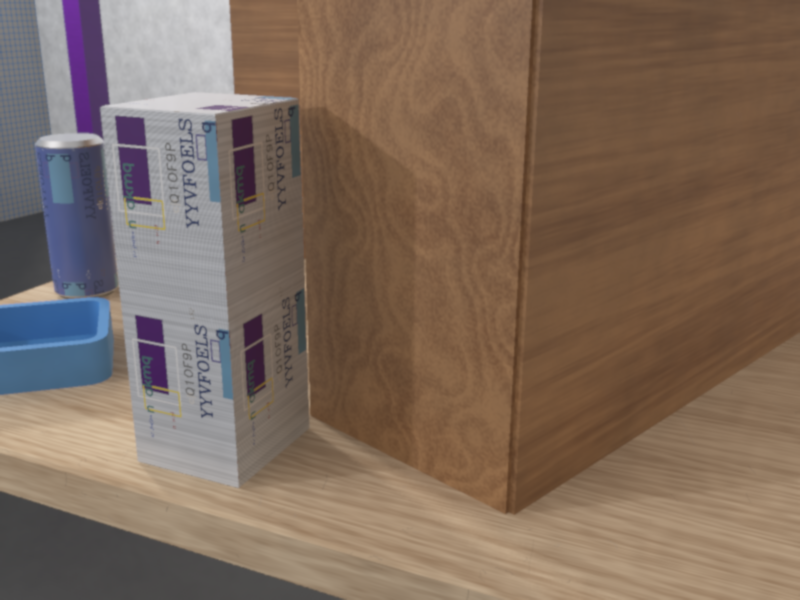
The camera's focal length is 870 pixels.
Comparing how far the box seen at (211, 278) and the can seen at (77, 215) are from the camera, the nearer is the box.
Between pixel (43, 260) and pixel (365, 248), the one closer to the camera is pixel (365, 248).
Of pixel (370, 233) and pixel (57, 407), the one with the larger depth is pixel (57, 407).
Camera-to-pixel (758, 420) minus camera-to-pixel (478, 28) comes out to 6 inches.
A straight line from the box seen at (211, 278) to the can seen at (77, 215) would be 13 inches long.
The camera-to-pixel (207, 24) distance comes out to 151 inches.
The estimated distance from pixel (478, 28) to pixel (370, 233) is 5 inches.
